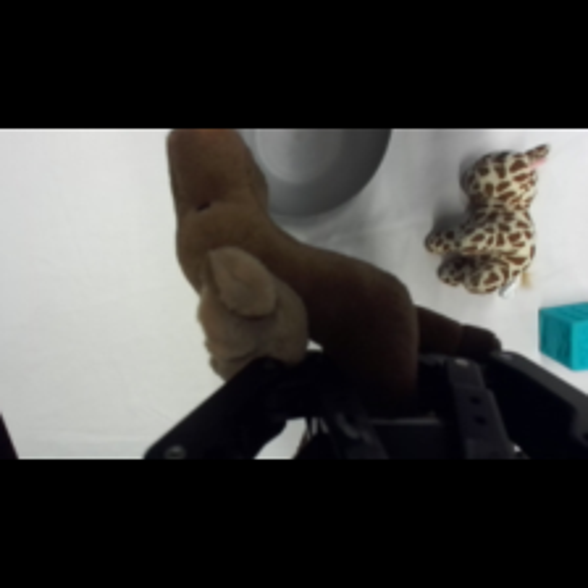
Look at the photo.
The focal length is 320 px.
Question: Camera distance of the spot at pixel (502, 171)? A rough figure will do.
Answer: Approx. 30 cm

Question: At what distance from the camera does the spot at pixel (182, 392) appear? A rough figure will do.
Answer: Approx. 44 cm

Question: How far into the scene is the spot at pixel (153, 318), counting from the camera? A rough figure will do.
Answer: Approx. 42 cm

